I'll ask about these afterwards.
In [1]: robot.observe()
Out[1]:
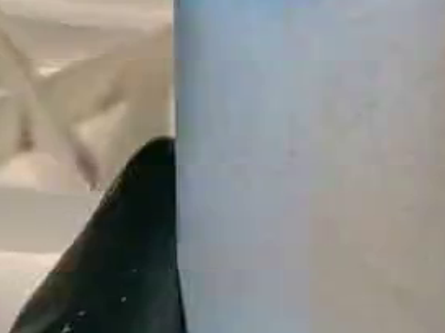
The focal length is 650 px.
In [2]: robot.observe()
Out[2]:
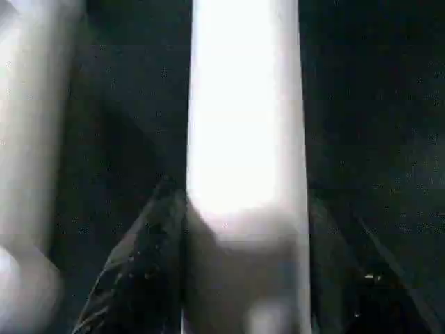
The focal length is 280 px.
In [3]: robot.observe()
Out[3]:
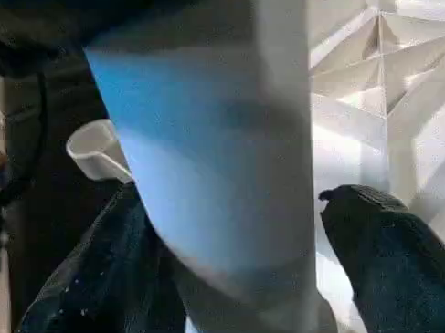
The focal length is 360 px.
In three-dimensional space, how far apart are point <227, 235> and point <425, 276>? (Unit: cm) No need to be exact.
4
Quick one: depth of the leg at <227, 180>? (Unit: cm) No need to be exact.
6
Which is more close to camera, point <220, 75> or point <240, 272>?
point <220, 75>
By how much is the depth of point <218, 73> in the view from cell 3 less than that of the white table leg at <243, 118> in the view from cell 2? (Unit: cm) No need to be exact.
3
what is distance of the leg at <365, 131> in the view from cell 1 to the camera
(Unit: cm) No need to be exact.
6
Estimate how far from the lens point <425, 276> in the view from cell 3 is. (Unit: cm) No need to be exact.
6
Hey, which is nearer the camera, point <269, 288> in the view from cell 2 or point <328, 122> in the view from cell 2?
point <269, 288> in the view from cell 2
